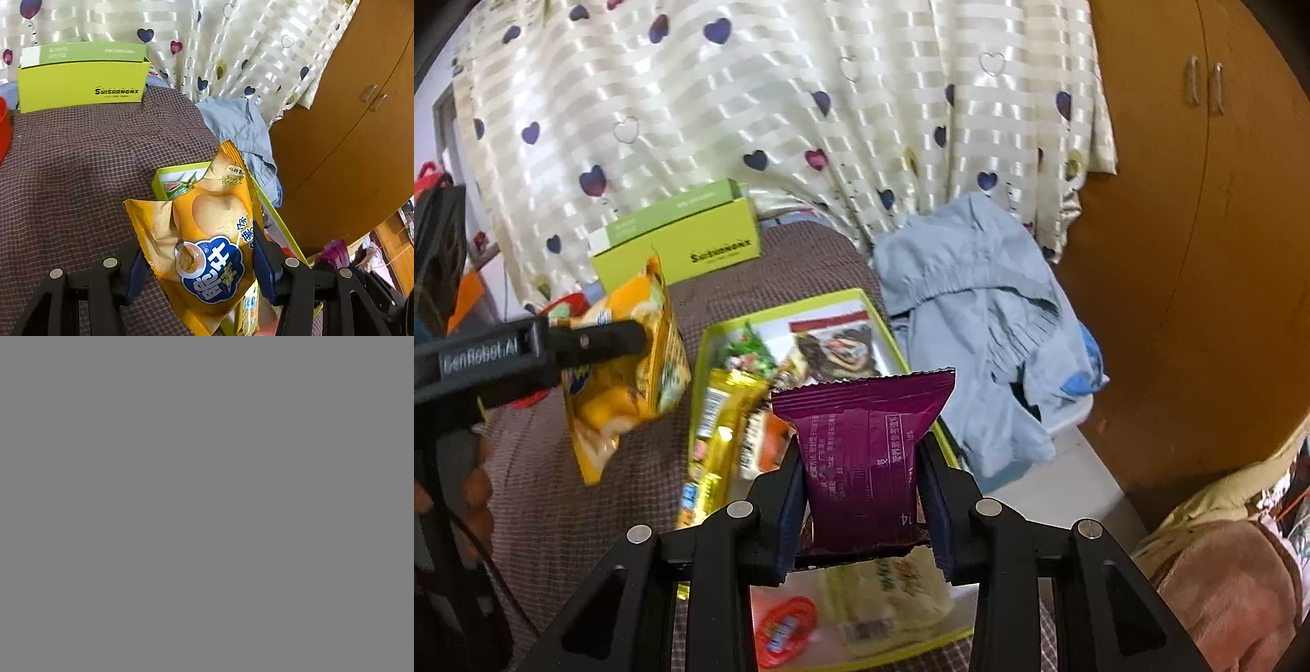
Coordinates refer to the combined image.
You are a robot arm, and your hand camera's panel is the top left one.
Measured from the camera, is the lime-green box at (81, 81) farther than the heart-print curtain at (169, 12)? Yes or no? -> no
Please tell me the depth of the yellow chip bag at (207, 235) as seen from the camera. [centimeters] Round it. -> The camera is 9 centimeters from the yellow chip bag at (207, 235).
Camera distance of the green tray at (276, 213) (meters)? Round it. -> Approximately 0.28 meters.
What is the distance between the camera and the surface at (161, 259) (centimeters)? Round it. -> Somewhere near 9 centimeters.
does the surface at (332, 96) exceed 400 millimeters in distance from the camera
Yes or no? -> yes
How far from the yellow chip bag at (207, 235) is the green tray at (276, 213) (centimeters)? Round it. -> I get 21 centimeters.
